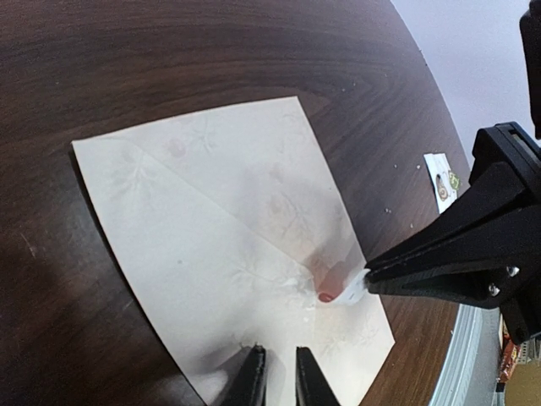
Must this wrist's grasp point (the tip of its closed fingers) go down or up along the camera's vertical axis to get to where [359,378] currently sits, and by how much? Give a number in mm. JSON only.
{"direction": "down", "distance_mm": 37}

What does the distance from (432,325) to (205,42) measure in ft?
0.871

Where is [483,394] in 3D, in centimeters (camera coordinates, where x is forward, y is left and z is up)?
(37.4, -40.1, -35.5)

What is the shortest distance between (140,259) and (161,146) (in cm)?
3.8

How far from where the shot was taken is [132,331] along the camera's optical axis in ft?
0.234

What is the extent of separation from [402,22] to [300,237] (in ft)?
1.849

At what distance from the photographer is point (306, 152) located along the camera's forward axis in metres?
0.139

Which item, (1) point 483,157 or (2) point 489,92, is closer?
(1) point 483,157

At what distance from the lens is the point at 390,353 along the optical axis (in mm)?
159

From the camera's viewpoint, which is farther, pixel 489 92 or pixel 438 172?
pixel 489 92

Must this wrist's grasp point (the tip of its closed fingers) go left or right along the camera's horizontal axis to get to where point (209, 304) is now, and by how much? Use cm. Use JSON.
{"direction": "left", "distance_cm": 2.4}

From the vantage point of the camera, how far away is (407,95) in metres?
0.296

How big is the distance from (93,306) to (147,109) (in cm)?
6.7

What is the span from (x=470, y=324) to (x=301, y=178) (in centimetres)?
35.8

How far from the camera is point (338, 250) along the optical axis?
0.458ft

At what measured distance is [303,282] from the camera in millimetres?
118

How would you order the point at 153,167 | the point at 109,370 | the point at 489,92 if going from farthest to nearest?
the point at 489,92 > the point at 153,167 > the point at 109,370

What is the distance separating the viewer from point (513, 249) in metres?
0.078

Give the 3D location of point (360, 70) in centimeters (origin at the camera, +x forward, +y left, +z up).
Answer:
(21.4, -7.0, 12.0)

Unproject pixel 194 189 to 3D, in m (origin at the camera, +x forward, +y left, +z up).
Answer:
(0.094, 0.028, 0.007)

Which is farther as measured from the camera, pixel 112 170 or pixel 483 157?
pixel 483 157

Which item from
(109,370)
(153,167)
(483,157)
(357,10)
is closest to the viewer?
(109,370)

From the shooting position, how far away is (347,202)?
0.507ft

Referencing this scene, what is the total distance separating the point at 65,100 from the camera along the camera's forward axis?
69 millimetres

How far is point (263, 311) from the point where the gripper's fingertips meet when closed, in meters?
0.019

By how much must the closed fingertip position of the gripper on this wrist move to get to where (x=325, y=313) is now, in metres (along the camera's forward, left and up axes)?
(0.030, -0.020, 0.007)

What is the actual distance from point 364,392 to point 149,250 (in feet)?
0.451
